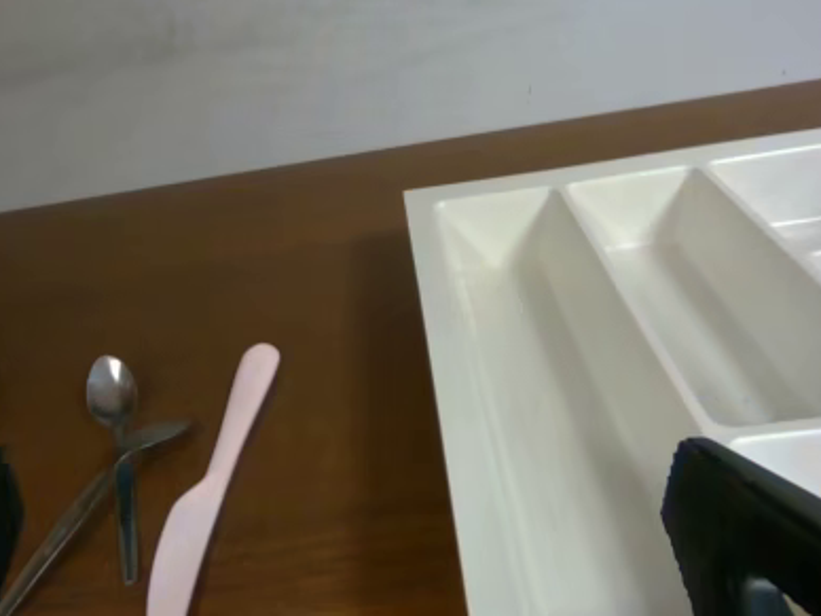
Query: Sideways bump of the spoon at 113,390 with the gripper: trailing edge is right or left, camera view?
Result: right
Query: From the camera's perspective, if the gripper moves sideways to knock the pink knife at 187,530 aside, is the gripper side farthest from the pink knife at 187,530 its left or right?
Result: right
